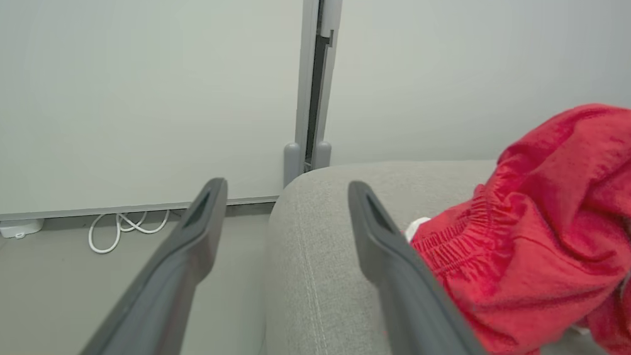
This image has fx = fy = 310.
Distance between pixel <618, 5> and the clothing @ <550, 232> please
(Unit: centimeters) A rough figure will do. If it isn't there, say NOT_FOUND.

87

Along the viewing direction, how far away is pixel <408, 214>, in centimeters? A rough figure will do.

37

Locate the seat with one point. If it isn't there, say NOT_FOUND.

<323, 276>

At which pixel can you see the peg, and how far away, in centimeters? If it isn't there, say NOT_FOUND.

NOT_FOUND

